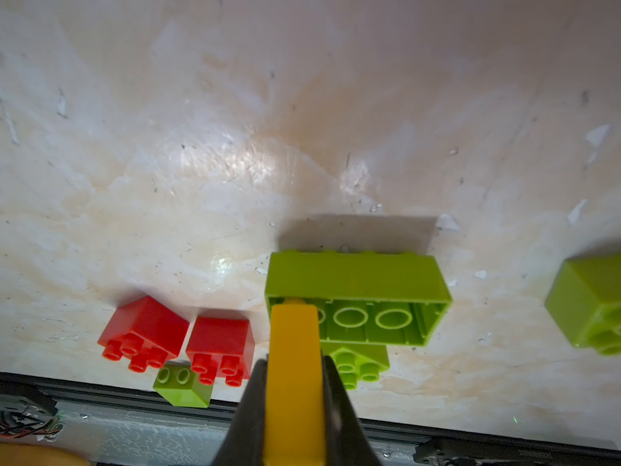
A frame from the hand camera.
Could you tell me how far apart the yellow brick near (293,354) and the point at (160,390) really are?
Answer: 173 mm
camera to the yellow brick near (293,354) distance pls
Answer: 79 mm
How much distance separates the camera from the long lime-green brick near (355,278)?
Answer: 99 mm
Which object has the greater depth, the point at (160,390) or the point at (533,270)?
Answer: The point at (160,390)
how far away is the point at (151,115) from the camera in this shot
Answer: 74 mm
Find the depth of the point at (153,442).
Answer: 379 mm
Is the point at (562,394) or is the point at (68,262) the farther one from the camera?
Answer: The point at (562,394)
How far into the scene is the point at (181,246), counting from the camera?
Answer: 111 mm
